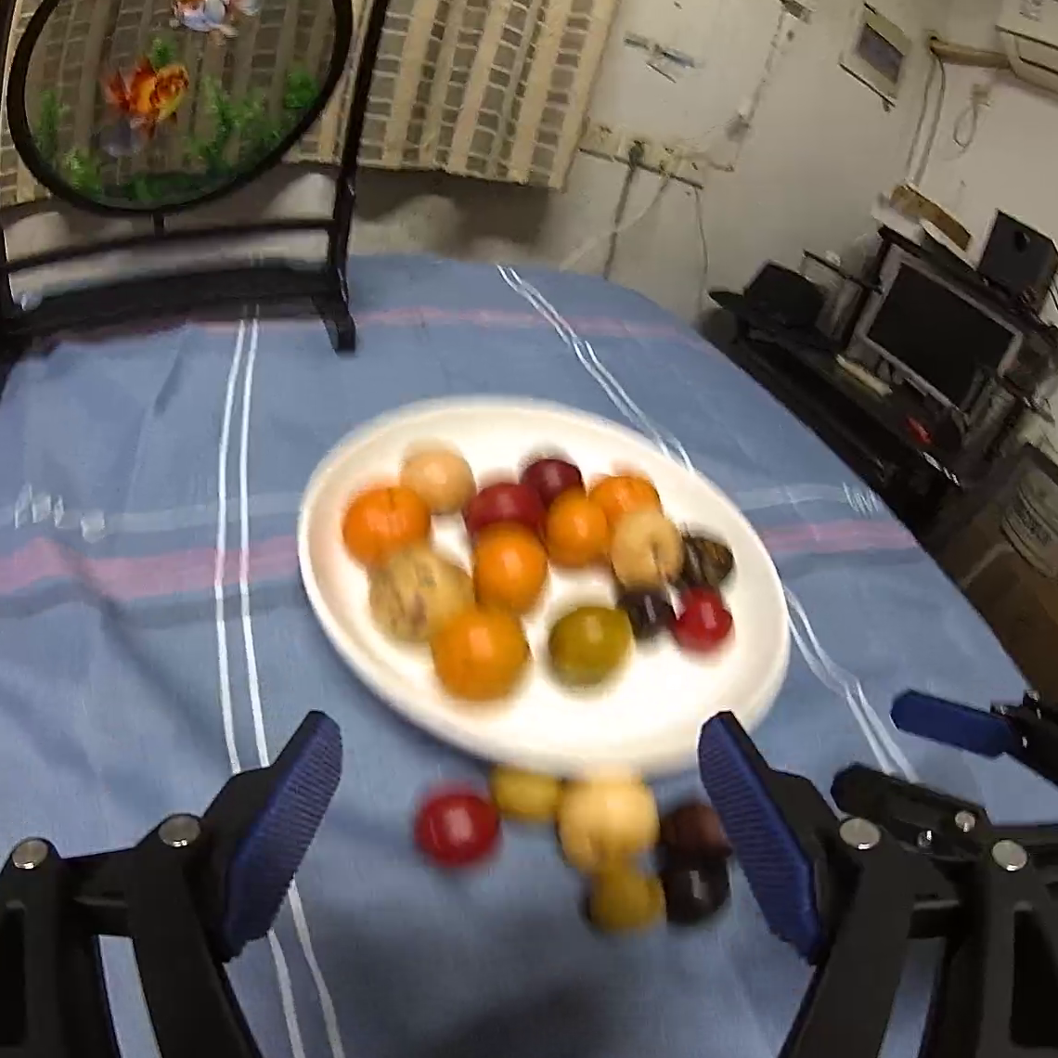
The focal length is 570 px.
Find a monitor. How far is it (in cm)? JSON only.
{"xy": [946, 340], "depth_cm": 105.6}
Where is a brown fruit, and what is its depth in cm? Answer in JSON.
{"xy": [419, 590], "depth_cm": 23.3}
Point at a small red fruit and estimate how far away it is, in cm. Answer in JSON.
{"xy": [702, 620], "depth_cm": 26.9}
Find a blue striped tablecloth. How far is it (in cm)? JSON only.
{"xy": [55, 627], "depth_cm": 19.8}
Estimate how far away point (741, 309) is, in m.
1.157
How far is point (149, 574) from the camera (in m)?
0.247
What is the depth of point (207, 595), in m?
0.248
